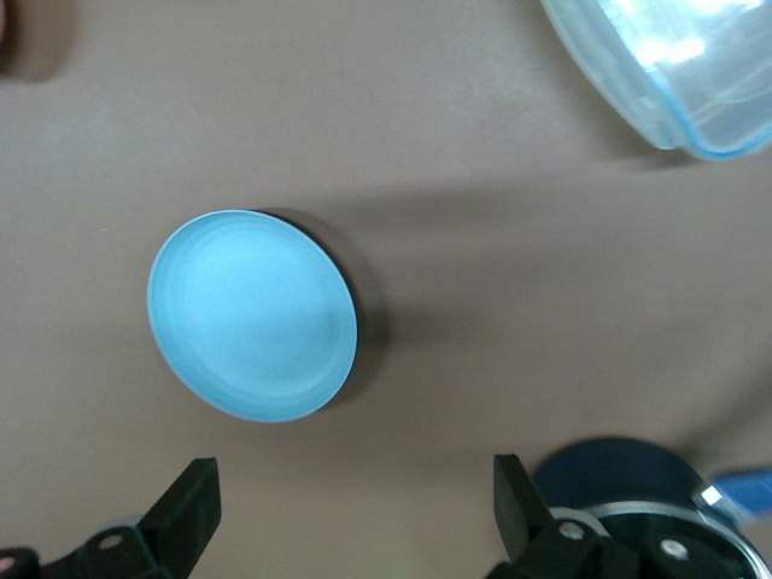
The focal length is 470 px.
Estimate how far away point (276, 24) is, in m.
0.353
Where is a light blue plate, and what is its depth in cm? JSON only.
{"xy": [250, 304], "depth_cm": 43.1}
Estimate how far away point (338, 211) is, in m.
0.389
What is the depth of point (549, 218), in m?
0.356
